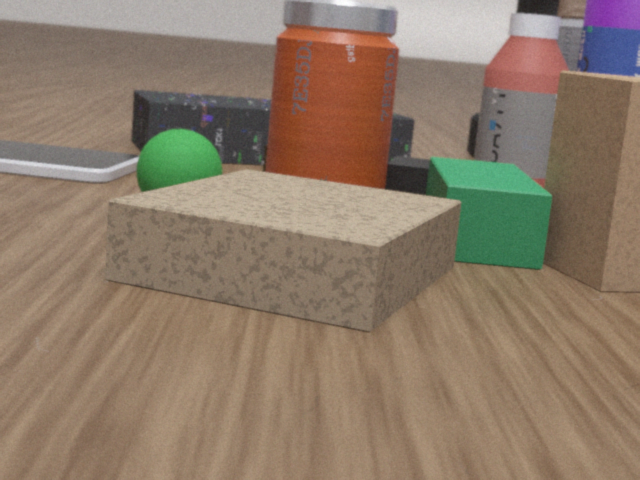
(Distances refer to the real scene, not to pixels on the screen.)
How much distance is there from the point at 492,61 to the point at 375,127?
15.2 centimetres

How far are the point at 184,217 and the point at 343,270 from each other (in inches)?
2.24

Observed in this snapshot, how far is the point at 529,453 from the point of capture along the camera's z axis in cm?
23.1

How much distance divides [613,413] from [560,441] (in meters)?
0.03

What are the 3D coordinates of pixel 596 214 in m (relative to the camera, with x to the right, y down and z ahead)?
(0.109, -0.010, 0.398)

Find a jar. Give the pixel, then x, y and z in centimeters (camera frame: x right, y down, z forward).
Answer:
(333, 92), at (0.6, -7.1, 48.2)

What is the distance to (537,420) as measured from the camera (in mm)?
252

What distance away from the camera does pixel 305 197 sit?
14.90 inches

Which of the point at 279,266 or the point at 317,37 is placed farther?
the point at 317,37

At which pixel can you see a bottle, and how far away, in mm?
[521,96], 596 mm

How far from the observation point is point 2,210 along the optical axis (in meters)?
0.45

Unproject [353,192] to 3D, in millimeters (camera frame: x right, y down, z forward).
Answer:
(13, -19, 401)

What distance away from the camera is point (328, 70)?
0.48 meters

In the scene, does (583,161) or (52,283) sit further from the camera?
(583,161)

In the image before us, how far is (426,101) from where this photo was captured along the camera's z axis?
1515 mm

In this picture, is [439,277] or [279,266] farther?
[439,277]

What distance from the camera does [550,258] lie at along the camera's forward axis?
0.43 metres

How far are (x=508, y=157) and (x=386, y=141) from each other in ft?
0.42

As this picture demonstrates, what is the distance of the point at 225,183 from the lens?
0.39 meters
